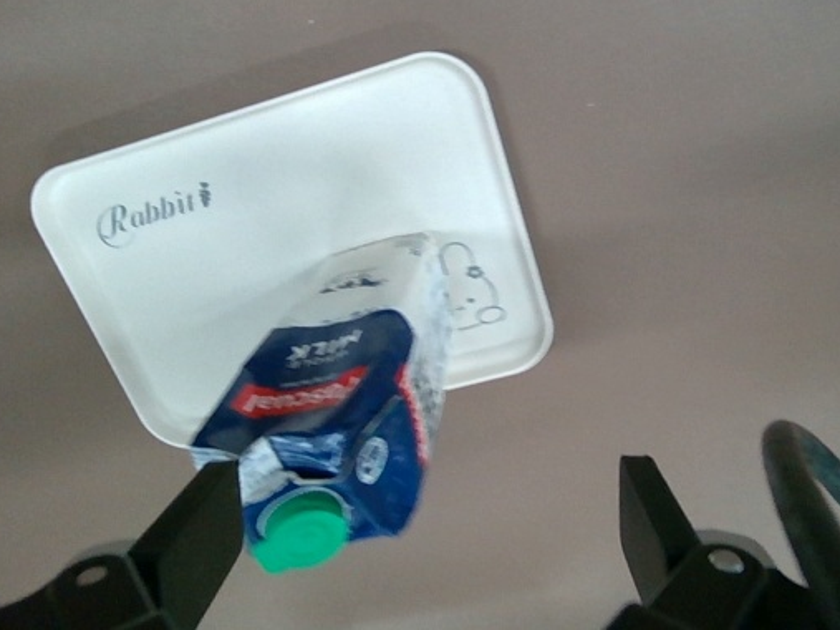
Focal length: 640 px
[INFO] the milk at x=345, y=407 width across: 3.9 inches.
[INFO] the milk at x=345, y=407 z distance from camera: 9.8 inches.
